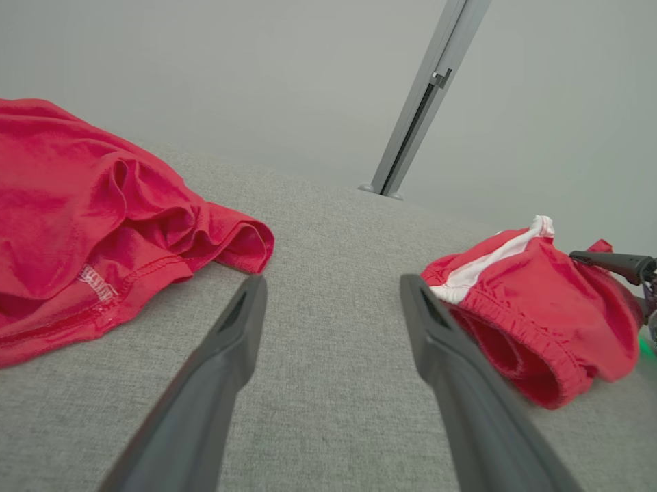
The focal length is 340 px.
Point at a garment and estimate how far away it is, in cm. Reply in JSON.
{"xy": [543, 308], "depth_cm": 21.9}
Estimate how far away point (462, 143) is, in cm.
69.8
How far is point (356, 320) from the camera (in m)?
0.217
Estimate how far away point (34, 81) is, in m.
0.563
